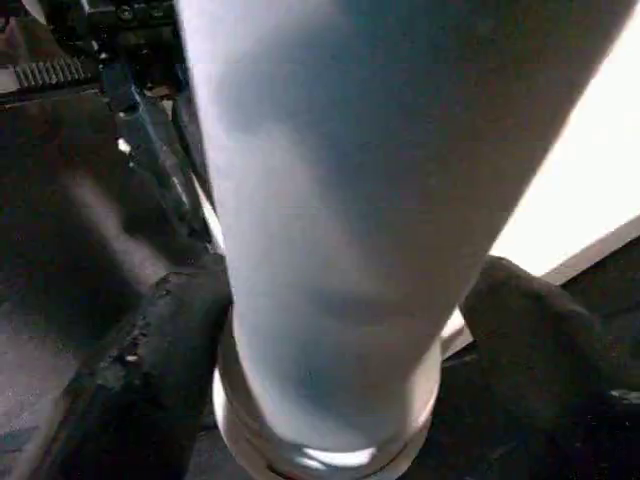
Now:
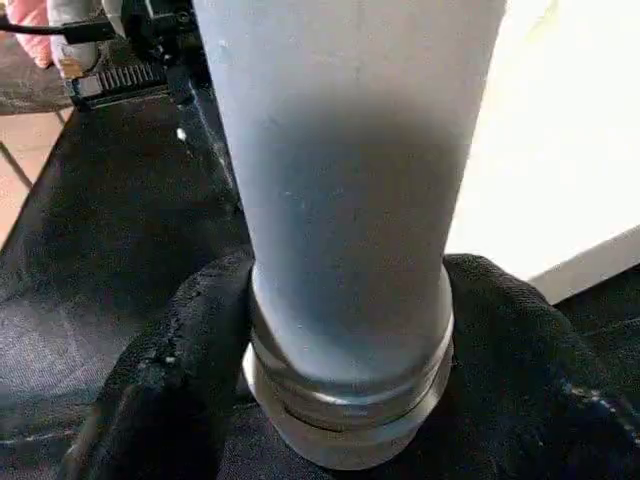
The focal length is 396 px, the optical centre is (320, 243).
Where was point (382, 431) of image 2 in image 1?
out of view
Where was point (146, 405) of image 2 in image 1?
on the gripper
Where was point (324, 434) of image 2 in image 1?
out of view
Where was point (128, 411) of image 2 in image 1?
on the gripper
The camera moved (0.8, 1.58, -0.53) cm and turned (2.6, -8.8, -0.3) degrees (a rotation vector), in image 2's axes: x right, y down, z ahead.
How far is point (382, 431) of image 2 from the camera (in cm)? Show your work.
Same point in image 1: out of view, so can't triangulate
Depth by eye: about 9.1 cm
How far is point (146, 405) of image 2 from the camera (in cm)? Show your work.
Same point in image 1: it moves with the camera, so can't triangulate
Depth by eye: about 5.8 cm
